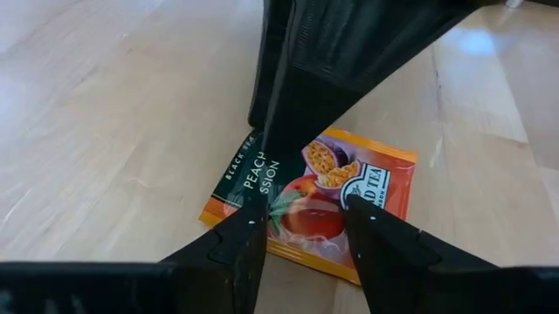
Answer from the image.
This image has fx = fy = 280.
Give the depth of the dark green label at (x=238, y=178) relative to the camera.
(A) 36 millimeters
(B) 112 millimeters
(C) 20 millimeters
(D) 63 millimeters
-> B
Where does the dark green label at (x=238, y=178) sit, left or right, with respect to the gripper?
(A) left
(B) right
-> A
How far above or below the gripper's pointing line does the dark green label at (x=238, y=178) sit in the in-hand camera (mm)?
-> 10 millimeters up
